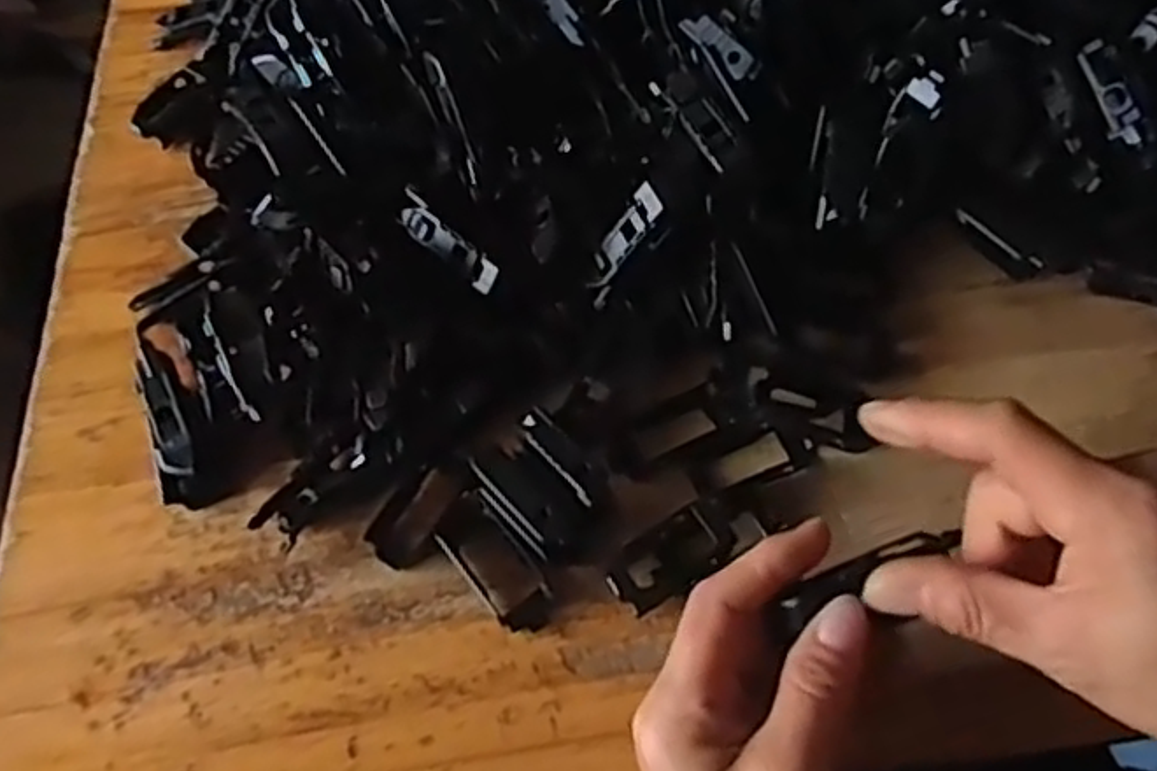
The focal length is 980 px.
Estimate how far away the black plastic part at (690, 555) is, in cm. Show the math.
Endpoints: (618, 600), (749, 501)
Actual size ≈ 5.9 cm
Size in pixels = √((749 − 618)² + (600 − 501)²) = 164 px
Distance = focal length × actual size / size in pixels = 980 × 5.9 / 164 = 35.3 cm
